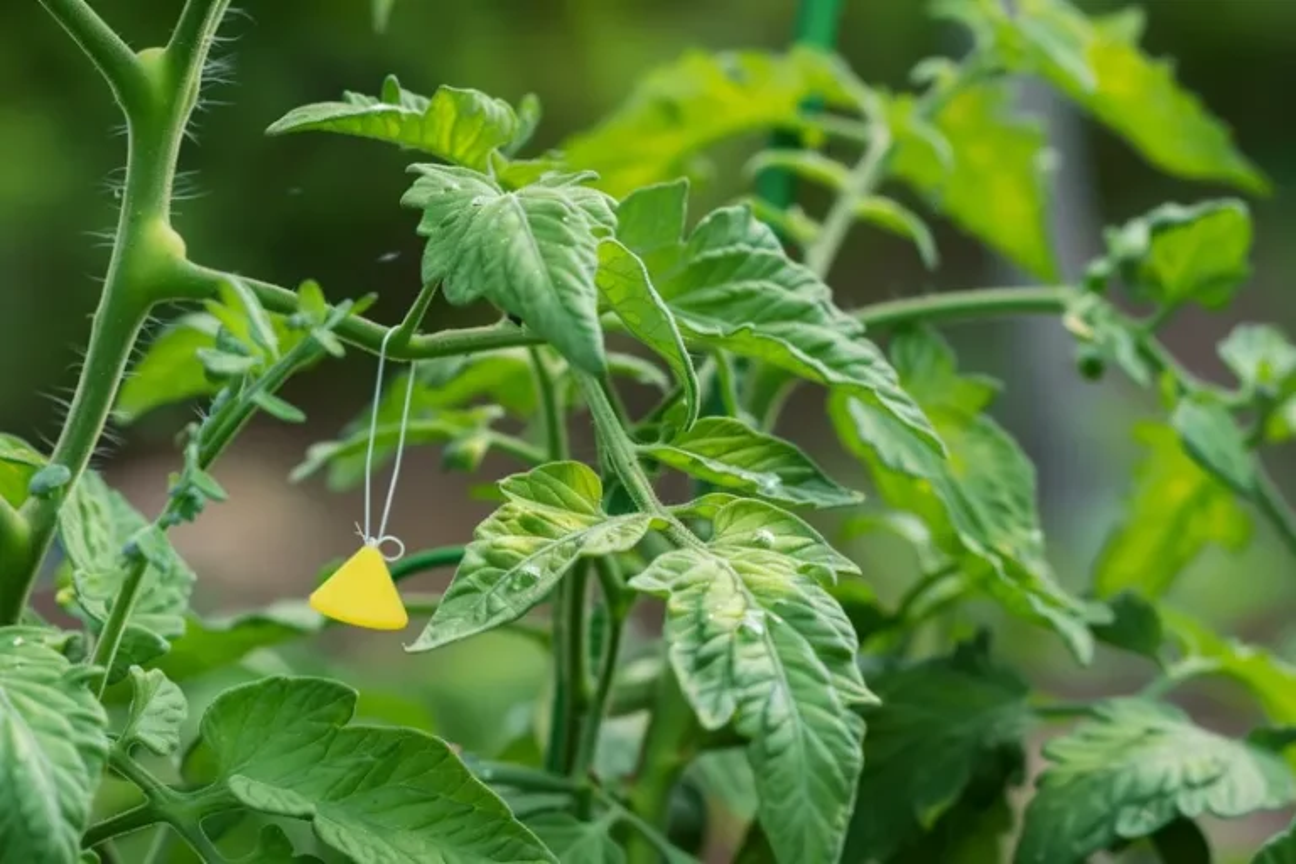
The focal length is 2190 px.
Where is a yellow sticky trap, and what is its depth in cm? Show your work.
Pixel: (361, 594)
Edge pixels: (324, 583), (409, 615)
Span in pixels = sqrt((409 - 324)^2 + (615 - 583)^2) = 91 px
Actual span ≈ 1.8 cm
Distance = focal length * actual span / span in pixels = 2190 * 1.8 / 91 = 43.3 cm
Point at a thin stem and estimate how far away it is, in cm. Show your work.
Pixel: (562, 598)
Edge pixels: (539, 348), (569, 770)
Span in pixels = sqrt((569 - 539)^2 + (770 - 348)^2) = 423 px
Actual span ≈ 10.6 cm
Distance = focal length * actual span / span in pixels = 2190 * 10.6 / 423 = 54.9 cm
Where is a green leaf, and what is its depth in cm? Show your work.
Pixel: (964, 486)
Edge pixels: (893, 341), (1085, 658)
Span in pixels = sqrt((1085 - 893)^2 + (658 - 341)^2) = 371 px
Actual span ≈ 9.7 cm
Distance = focal length * actual span / span in pixels = 2190 * 9.7 / 371 = 57.3 cm
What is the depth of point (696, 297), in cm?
47.4
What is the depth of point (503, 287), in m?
0.400
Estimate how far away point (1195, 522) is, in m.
0.705
